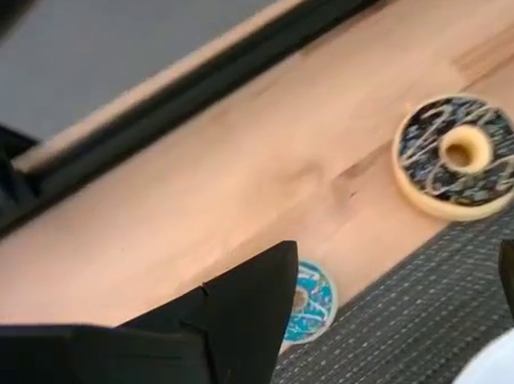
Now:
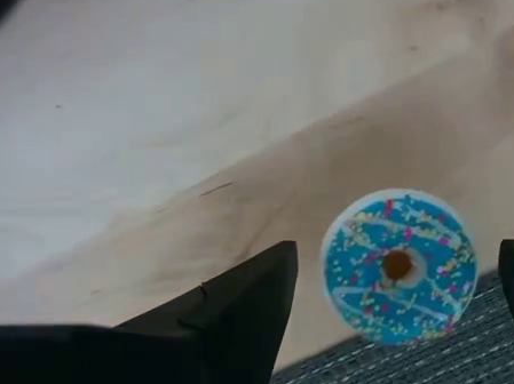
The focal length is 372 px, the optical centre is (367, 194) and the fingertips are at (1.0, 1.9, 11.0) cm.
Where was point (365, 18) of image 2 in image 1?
[265, 185]
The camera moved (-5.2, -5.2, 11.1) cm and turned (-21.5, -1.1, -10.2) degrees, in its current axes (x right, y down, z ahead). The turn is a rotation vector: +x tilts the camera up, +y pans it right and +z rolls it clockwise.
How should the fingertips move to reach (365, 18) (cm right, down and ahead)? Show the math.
In image 1: (265, 185)
Lens distortion: small
With the camera's turn undone = (265, 185) rotated by (21.5, 1.1, 10.2) degrees = (280, 18)
Disparity in x = 280 - 365 = -85 px
Pixels from centre = 280 - 367 = -87 px
Depth = (focal length · move right - pixels from centre · move ahead) / disparity = (372 · (-5.2) - (-87) · 11.1) / (-85) = (-1934.4 - (-965.7)) / (-85) = -968.7 / (-85) = 11.4 cm
Right of the camera = (x - centre x) · depth / focal length = (365 - 367) · 11.4 / 372 = -0.1 cm
Down from the camera = (y - centre y) · depth / focal length = (18 - 194) · 11.4 / 372 = -5.4 cm
From the fingertips = (right, down, depth) - fingertips = (-0.1, -5.4, 11.4) - (1.0, 1.9, 11.0) = (-1.1, -7.3, 0.4) cm
Would the fingertips close on that exact spot? no
